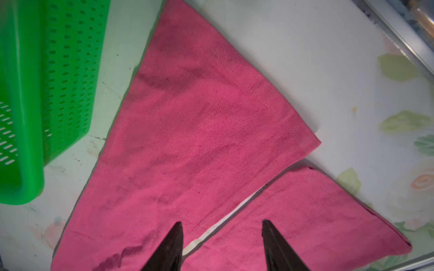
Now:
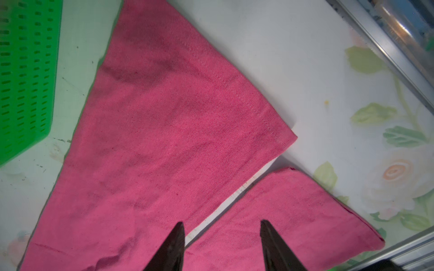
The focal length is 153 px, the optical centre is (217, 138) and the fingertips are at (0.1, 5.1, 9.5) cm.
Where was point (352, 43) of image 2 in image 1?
[385, 50]
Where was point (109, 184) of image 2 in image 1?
[137, 180]
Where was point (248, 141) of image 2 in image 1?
[270, 144]
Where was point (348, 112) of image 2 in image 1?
[377, 119]
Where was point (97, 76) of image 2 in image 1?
[133, 82]
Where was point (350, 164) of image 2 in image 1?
[376, 171]
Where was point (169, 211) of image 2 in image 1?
[190, 207]
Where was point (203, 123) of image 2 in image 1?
[226, 126]
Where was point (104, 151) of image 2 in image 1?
[134, 150]
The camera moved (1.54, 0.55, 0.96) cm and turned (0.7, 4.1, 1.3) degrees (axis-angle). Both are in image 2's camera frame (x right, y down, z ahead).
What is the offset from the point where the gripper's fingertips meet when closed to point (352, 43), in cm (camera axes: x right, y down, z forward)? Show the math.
In image 1: (385, 50)
Lens distortion: small
Corrected for the turn = (385, 50) rotated by (-0.7, -4.1, -1.3) degrees = (360, 55)
Shift in y = 55 - 43 = 12 px
Pixels from centre = 55 - 138 = -83 px
Depth = (focal length · move down - pixels from centre · move ahead) / shift = (153 · 0.55 - (-83) · 0.96) / 12 = (84.15 - (-79.68)) / 12 = 163.83 / 12 = 13.7 cm
Right of the camera ≈ 12.2 cm
Down from the camera ≈ -8.0 cm
Offset = (right, down, depth) - fingertips = (12.2, -8.0, 13.7) - (0.1, 5.1, 9.5) = (12.1, -13.1, 4.2) cm
Between the fingers? no
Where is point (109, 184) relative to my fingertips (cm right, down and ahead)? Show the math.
In image 1: (137, 180)
Lens distortion: small
Corrected for the turn = (137, 180) rotated by (-0.7, -4.1, -1.3) degrees = (123, 186)
Shift in x = 123 - 109 = 14 px
Pixels from centre = 123 - 217 = -94 px
Depth = (focal length · move right - pixels from centre · move ahead) / shift = (153 · 1.54 - (-94) · 0.96) / 14 = (235.62 - (-90.24)) / 14 = 325.86 / 14 = 23.3 cm
Right of the camera ≈ -16.5 cm
Down from the camera ≈ 6.6 cm
Offset = (right, down, depth) - fingertips = (-16.5, 6.6, 23.3) - (0.1, 5.1, 9.5) = (-16.6, 1.5, 13.8) cm
Between the fingers? no
